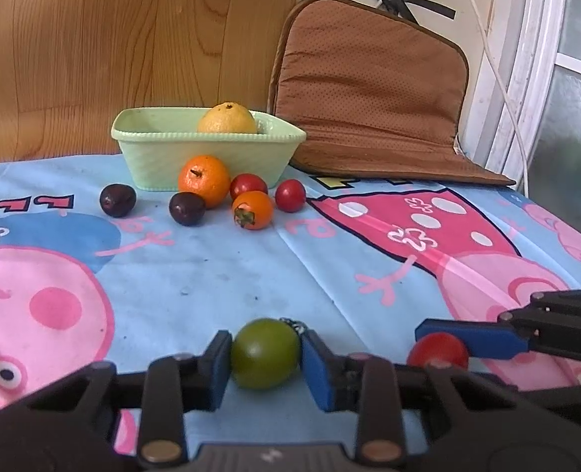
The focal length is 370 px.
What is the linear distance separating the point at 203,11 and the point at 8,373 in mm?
427

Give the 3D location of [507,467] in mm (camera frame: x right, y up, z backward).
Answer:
(38, -39, -47)

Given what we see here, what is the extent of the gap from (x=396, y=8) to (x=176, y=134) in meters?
0.427

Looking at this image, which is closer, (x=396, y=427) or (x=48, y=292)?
(x=396, y=427)

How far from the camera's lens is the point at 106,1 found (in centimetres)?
32.5

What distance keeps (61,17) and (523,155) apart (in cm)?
64.3

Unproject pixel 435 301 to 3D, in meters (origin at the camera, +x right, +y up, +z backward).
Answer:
(0.092, -0.041, -0.221)

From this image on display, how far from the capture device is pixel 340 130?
1.728ft

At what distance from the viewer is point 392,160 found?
18.14 inches

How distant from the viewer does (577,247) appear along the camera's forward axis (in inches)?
13.94

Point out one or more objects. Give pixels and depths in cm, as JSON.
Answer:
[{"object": "basin", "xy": [162, 155], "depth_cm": 27.7}, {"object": "cushion", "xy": [367, 95], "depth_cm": 52.4}, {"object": "mandarin", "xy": [205, 180], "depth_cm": 26.8}, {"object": "cloth", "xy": [212, 270], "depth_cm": 21.5}]

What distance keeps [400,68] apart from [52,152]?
502 millimetres

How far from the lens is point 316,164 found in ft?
1.327

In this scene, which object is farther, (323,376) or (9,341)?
(9,341)

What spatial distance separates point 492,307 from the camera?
0.223 meters

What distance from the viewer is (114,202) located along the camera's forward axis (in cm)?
24.4

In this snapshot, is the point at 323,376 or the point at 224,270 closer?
the point at 323,376

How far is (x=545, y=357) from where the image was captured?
7.33 inches
